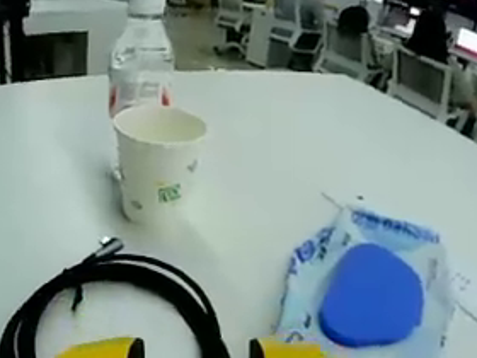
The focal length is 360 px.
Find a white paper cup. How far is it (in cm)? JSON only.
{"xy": [154, 147], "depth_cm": 25.1}
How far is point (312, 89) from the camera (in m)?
0.763
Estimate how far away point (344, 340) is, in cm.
20.0
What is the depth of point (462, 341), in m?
0.212
